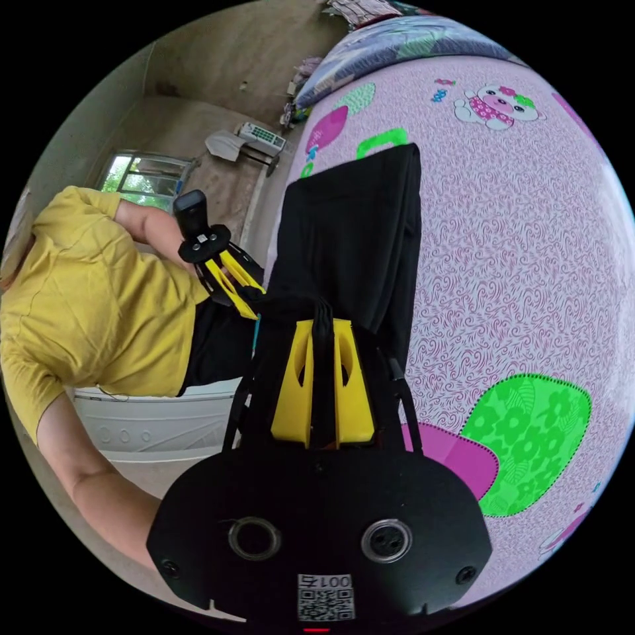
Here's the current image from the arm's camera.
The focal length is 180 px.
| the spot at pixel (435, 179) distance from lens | 17.9cm |
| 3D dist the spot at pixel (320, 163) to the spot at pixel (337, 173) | 19.2cm |
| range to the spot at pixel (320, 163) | 36.3cm |
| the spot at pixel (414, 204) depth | 19.8cm |
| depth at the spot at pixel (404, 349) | 21.0cm |
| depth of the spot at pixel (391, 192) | 19.3cm |
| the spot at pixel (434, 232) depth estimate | 19.2cm |
